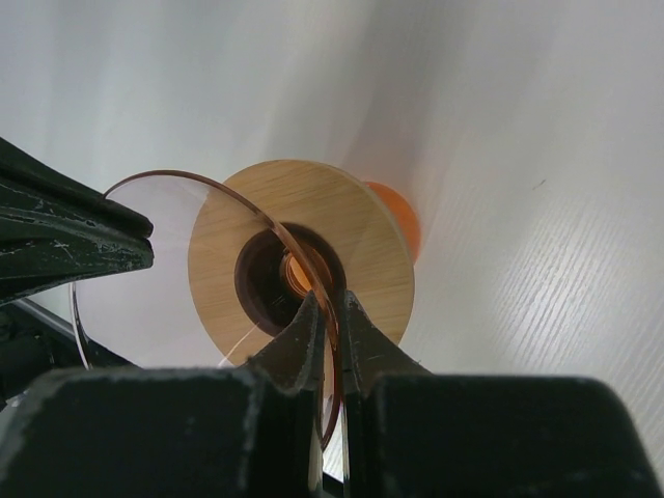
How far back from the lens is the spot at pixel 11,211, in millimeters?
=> 121
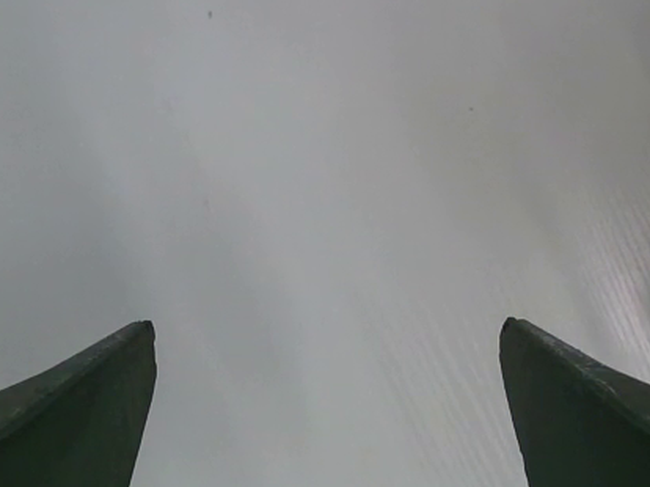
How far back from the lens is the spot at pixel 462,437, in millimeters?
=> 302
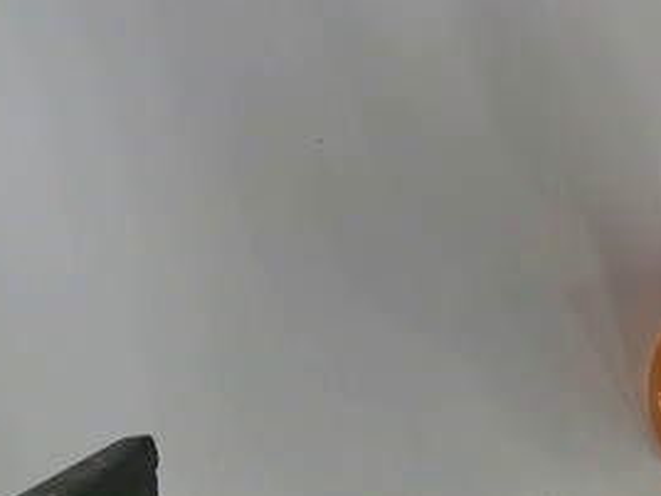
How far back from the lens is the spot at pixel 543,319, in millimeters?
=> 410
